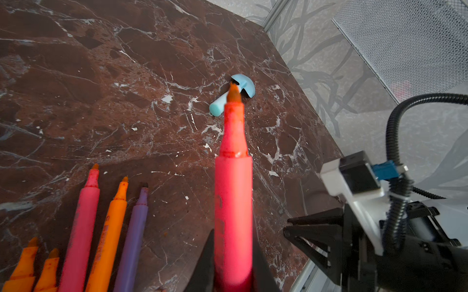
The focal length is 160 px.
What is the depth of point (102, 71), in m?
0.236
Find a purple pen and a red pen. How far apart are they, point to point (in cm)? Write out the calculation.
Purple pen: pixel (134, 239), depth ≈ 16.5 cm
Red pen: pixel (233, 162), depth ≈ 5.9 cm
Gap in the image plane ≈ 13.0 cm
Depth gap = 16.5 - 5.9 = 10.6 cm
Straight-line distance = √(gap in the image plane² + depth gap²) = √(13.0² + 10.6²) = 16.8 cm
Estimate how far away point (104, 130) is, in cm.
20.5
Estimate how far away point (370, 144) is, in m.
0.598
